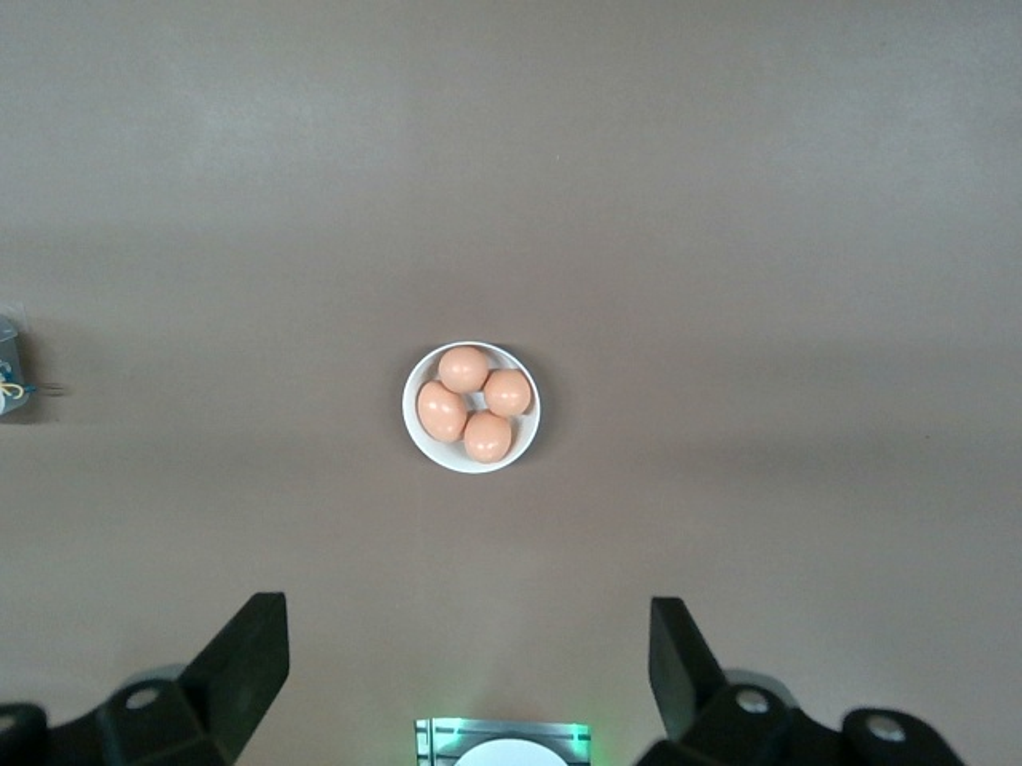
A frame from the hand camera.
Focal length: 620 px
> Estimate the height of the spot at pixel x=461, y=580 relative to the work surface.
0.000 metres
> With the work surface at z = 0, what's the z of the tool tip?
0.410 metres
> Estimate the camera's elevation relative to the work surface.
0.550 metres
